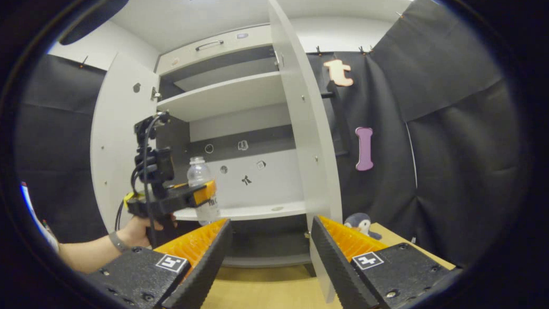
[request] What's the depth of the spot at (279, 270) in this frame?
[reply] From where the picture was taken, the spot at (279, 270) is about 503 millimeters away.
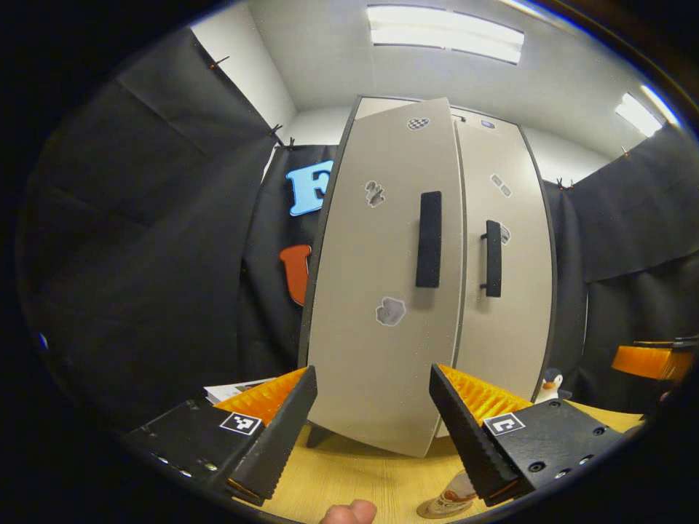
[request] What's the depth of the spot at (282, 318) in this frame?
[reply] From where the picture was taken, the spot at (282, 318) is about 702 millimeters away.
